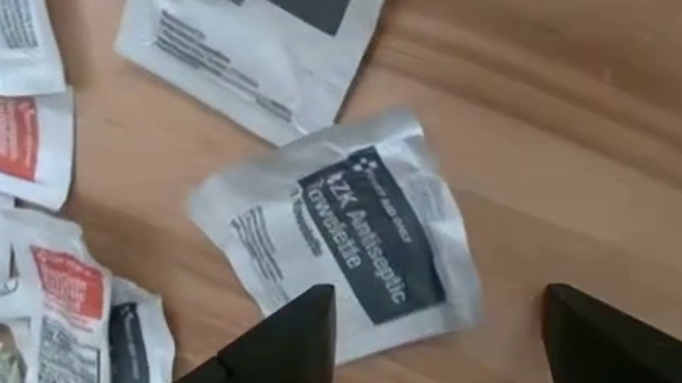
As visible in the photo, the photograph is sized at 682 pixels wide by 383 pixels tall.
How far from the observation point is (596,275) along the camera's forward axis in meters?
0.096

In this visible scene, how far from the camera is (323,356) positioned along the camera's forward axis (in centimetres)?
9.1

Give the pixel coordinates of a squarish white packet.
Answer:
(343, 236)

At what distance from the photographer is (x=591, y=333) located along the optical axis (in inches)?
3.17

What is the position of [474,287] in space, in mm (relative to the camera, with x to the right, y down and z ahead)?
(26, 19, 106)

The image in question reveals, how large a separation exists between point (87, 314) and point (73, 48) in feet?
0.208

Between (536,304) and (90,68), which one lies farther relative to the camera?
(90,68)

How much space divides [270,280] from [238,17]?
54 millimetres

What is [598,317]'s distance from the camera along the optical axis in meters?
0.083

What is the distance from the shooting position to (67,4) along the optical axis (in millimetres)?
127

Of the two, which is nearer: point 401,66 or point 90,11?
point 401,66

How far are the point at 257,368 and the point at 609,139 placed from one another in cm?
6.8

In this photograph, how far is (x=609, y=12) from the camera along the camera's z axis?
86 mm

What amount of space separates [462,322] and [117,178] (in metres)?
0.084

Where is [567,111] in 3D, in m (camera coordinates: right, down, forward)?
(0.039, -0.014, 0.092)

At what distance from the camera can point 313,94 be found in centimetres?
10.8

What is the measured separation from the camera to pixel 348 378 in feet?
0.400

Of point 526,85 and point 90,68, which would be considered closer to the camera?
point 526,85
